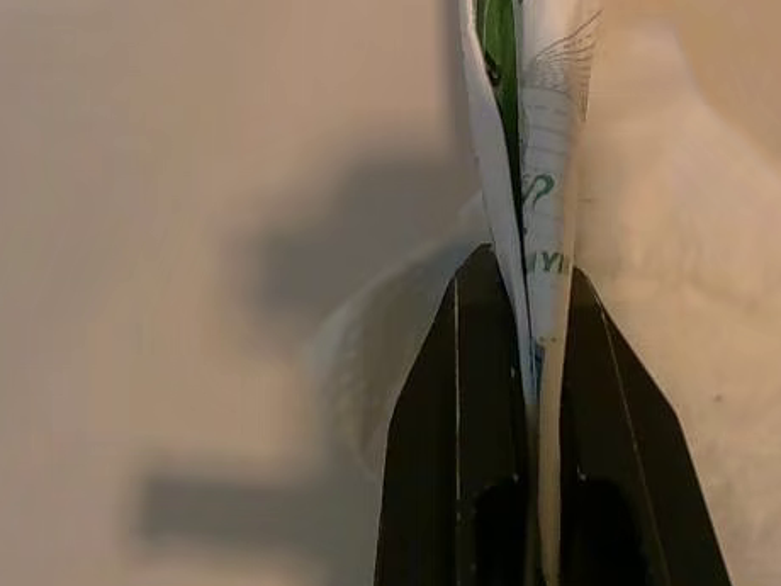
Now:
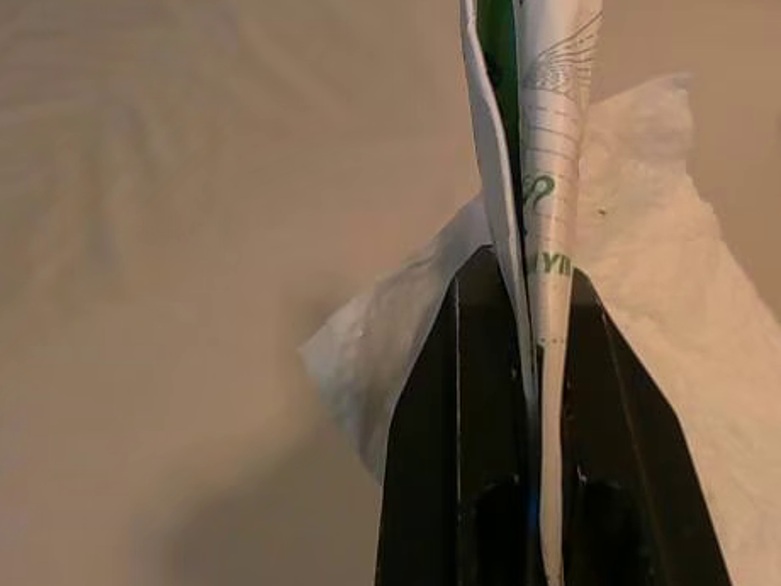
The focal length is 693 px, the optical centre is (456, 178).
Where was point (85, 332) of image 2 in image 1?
out of view
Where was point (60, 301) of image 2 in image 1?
out of view
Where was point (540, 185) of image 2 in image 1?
moved
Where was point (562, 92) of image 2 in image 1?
moved
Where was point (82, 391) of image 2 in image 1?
out of view
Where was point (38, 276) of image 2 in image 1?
out of view
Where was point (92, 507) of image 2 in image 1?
out of view
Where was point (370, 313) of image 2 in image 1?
moved
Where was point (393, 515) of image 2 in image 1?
on the gripper
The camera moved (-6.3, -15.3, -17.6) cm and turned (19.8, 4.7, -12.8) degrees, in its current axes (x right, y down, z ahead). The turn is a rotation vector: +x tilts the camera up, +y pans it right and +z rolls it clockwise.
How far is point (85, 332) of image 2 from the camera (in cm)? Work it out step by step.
In image 1: out of view, so can't triangulate
Depth by eye ≈ 42.2 cm
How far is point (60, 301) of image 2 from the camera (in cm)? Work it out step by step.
In image 1: out of view, so can't triangulate
Depth by eye ≈ 44.1 cm
